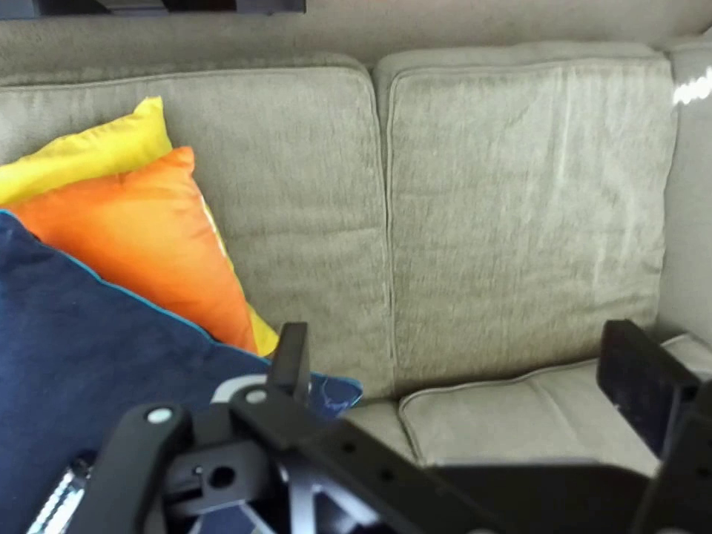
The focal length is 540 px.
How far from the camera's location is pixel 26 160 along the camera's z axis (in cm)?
69.0

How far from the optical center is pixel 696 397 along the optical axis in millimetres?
117

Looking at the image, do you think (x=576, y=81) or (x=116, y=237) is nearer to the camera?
(x=116, y=237)

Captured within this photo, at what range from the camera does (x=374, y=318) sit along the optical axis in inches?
37.09

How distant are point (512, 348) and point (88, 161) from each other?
0.758 meters

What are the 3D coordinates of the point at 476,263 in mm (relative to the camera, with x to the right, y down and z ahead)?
(208, -6, 940)

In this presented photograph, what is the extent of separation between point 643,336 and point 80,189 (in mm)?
640

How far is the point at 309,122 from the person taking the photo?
815 mm

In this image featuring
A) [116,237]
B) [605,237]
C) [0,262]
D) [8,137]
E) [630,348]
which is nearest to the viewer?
[630,348]

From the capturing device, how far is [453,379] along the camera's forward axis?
1.004 meters

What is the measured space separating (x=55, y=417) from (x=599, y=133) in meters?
0.874

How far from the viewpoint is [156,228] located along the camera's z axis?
63.8 centimetres

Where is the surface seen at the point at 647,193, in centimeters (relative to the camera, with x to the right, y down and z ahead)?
(51.6, -12.9, 96.4)

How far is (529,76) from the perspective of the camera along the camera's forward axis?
33.73 inches

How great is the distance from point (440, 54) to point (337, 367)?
0.544 m

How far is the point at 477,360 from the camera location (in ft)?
3.283

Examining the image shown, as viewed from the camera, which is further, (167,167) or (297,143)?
(297,143)
